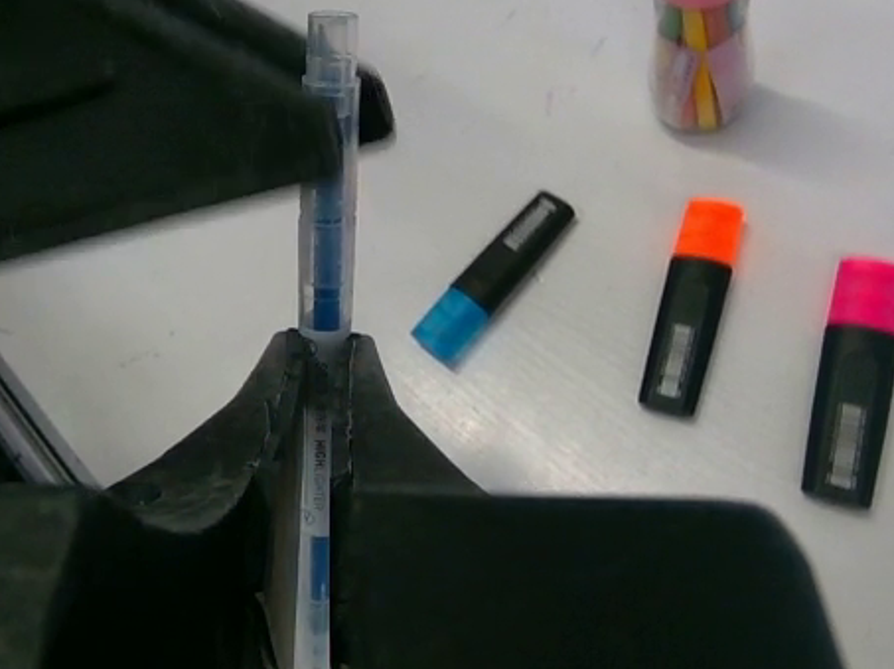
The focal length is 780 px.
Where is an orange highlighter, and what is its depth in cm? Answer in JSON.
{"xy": [707, 245], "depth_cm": 35.7}
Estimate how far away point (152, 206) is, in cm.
12.0
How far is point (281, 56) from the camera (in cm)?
13.6
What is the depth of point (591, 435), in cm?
35.2
